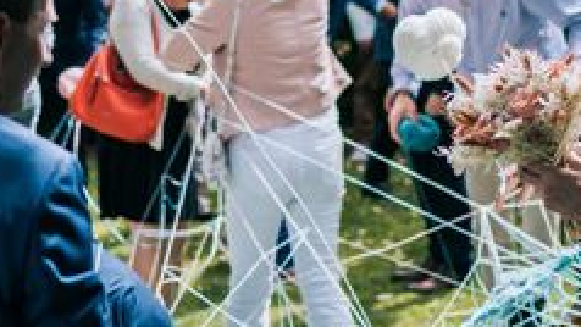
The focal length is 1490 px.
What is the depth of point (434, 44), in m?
5.207
